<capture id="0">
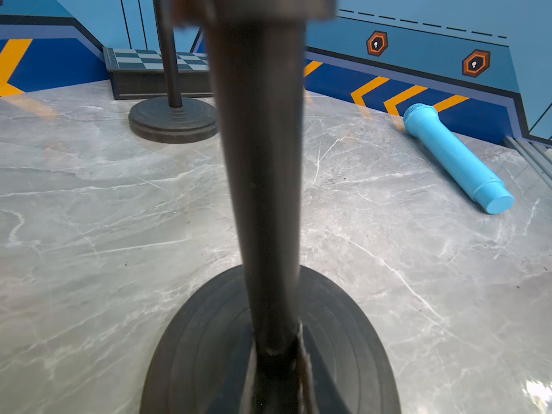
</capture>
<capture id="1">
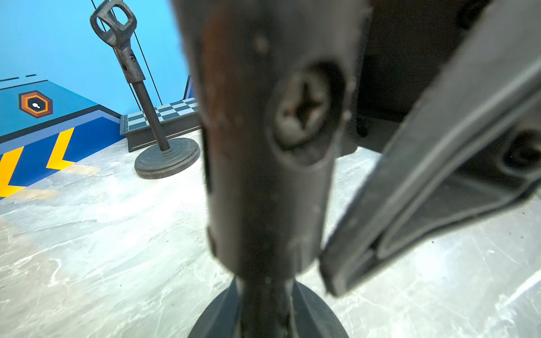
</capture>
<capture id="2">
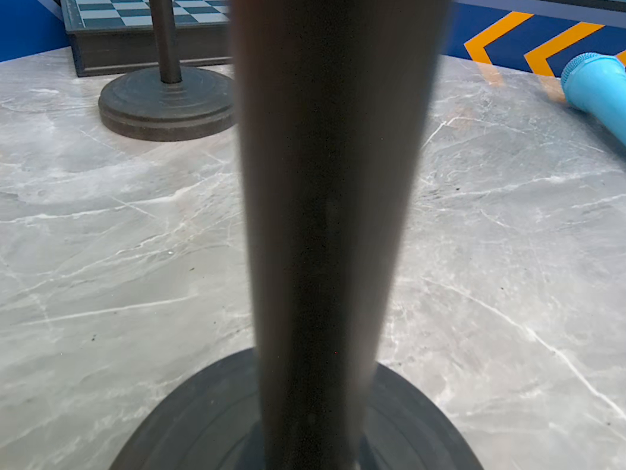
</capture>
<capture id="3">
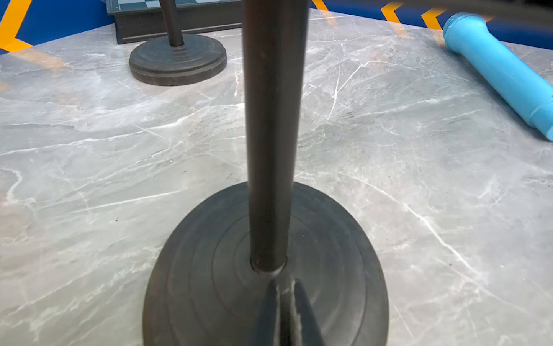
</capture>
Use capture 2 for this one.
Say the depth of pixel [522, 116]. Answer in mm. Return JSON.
{"result_mm": 372}
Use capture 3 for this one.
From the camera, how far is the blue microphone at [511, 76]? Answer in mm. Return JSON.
{"result_mm": 247}
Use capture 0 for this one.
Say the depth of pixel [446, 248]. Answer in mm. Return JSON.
{"result_mm": 206}
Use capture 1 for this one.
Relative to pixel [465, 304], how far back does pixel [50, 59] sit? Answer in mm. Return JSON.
{"result_mm": 233}
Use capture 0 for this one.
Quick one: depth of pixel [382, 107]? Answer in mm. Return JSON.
{"result_mm": 568}
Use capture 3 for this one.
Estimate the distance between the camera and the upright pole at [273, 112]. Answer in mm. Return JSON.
{"result_mm": 66}
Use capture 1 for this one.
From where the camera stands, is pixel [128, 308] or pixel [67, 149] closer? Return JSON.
{"result": "pixel [128, 308]"}
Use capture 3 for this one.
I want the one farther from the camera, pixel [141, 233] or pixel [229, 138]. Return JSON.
{"result": "pixel [229, 138]"}
